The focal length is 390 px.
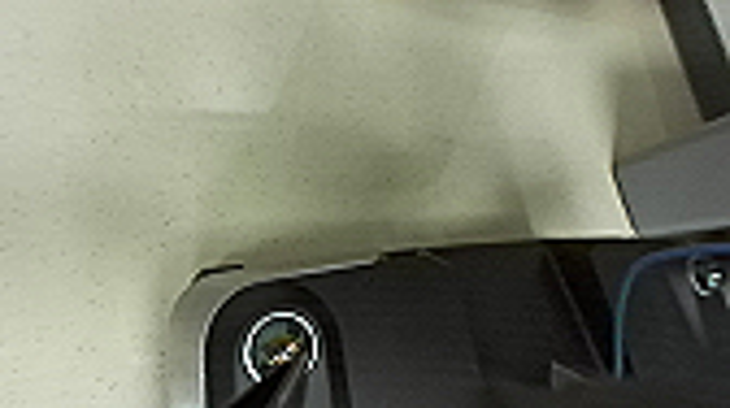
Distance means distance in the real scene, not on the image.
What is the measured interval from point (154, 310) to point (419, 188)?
0.462 metres

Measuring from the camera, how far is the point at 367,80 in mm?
752

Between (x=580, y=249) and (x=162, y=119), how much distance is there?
0.591 meters

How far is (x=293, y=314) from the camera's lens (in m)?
0.291

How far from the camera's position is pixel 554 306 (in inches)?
17.64

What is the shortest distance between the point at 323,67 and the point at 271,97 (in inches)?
4.83

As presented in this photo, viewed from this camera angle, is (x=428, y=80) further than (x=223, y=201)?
Yes

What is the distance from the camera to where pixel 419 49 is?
0.827m

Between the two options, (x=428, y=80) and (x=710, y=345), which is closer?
(x=710, y=345)

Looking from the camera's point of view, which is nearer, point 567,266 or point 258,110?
point 567,266

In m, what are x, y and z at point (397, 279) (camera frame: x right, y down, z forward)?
(0.029, 0.067, 0.346)

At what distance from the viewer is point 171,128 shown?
1.923ft

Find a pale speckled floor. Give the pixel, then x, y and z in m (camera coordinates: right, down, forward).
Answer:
(219, 162), at (-0.221, -0.063, 0.599)

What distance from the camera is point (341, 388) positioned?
0.297 m

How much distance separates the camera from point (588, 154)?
960 millimetres

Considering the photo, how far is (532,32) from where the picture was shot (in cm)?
100.3

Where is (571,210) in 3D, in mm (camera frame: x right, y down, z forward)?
(460, 14, 879)

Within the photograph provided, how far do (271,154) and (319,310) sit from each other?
383mm
